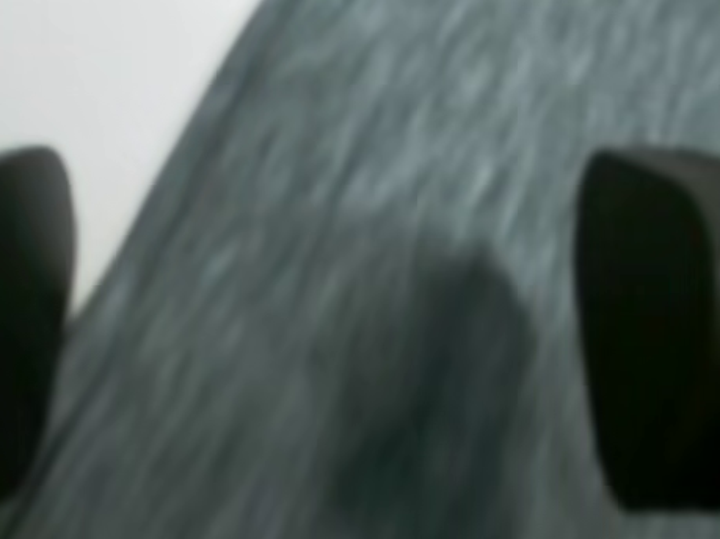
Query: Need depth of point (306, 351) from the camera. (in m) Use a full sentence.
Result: Relative to the camera, point (306, 351) sits at a depth of 0.136 m.
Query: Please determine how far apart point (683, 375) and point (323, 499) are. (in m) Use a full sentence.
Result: Going straight from point (683, 375) to point (323, 499) covers 0.070 m.
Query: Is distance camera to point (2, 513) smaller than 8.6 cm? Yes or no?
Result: no
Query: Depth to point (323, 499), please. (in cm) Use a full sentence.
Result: The estimated depth of point (323, 499) from the camera is 13.3 cm.
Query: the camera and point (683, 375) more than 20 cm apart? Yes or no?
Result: no
